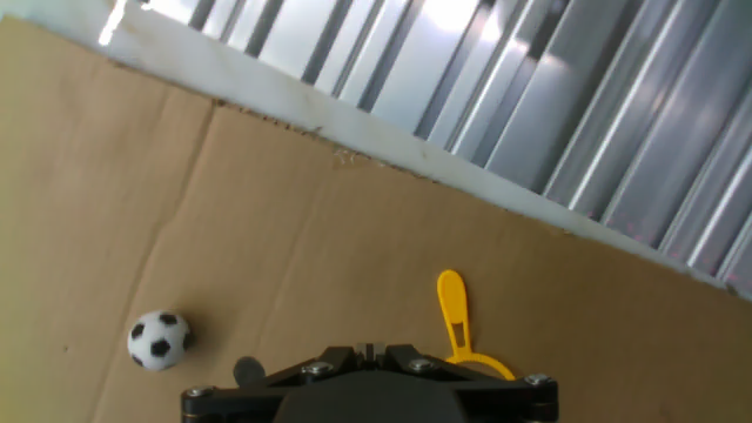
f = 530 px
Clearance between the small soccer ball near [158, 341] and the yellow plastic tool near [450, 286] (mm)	153 millimeters
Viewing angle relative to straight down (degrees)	3 degrees
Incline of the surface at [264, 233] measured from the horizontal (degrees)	0 degrees
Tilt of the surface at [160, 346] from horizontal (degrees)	27 degrees
